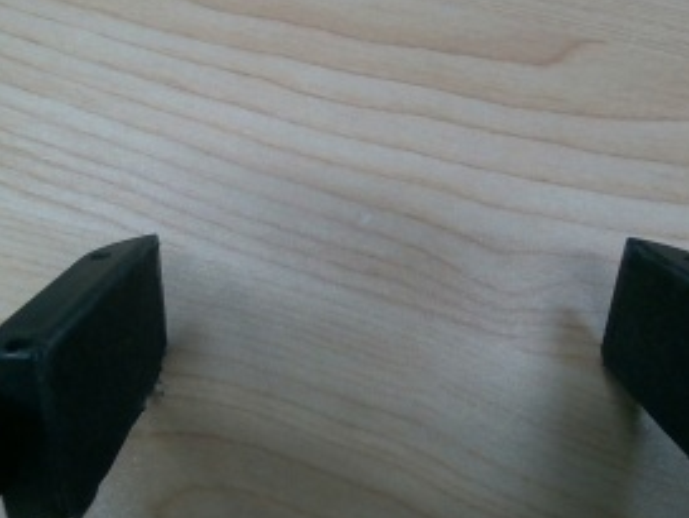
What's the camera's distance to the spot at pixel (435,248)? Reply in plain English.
About 0.114 meters.
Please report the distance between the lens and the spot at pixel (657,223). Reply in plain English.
That's 0.117 meters.
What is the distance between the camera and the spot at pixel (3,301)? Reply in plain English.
Maybe 0.108 meters.
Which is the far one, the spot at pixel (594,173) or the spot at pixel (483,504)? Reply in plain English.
The spot at pixel (594,173) is farther.
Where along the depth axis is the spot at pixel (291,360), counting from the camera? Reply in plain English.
About 0.104 meters.
